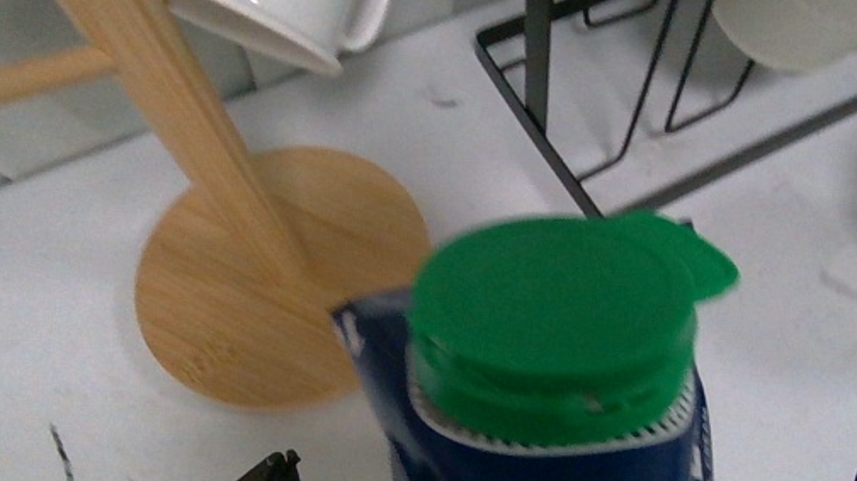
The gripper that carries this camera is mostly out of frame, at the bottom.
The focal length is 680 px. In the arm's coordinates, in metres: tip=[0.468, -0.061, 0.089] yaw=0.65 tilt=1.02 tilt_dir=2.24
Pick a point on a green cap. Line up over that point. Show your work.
Green cap: pixel (555, 323)
Where the gripper would land: (560, 459)
Gap right in the picture: about -0.002 m
Gap up in the picture: about 0.002 m
Picture right, in the arm's axes = (cos(yaw), sin(yaw)) = (cos(0.65), sin(0.65)) = (0.796, 0.605)
Picture up, in the arm's axes = (-sin(yaw), cos(yaw)) = (-0.605, 0.796)
Move = gap right * picture right + gap up * picture up = -0.002 * (0.796, 0.605) + 0.002 * (-0.605, 0.796) = (-0.003, 0.000) m
New position = tip + move = (0.468, -0.061) + (-0.003, 0.000) = (0.465, -0.061) m
Distance to move = sqrt((-0.003)^2 + 0.000^2) = 0.003 m
Lined up to begin with (within 0.02 m)? 0.003 < 0.02, so yes
